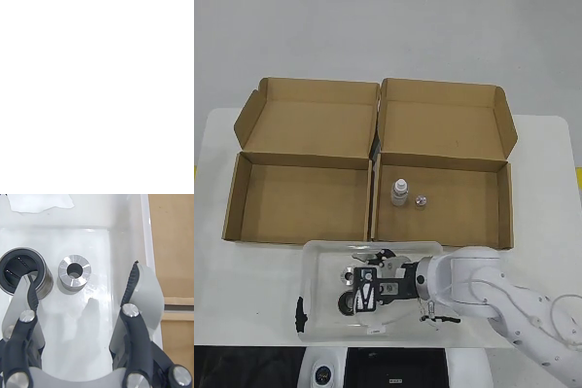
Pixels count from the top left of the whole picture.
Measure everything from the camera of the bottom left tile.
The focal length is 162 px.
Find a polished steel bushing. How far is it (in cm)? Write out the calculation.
Location: (63, 269)
Edges: (62, 285), (85, 259)
Span in the image = √((85 - 62)² + (285 - 259)²) = 35 px
Actual span ≈ 4.0 cm
Depth = focal length × actual span / span in the image = 162 × 4.0 / 35 = 18.5 cm
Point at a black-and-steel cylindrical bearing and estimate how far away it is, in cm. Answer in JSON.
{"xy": [4, 274], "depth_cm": 16.3}
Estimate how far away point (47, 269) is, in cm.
18.1
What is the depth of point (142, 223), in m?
0.154
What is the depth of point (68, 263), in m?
0.186
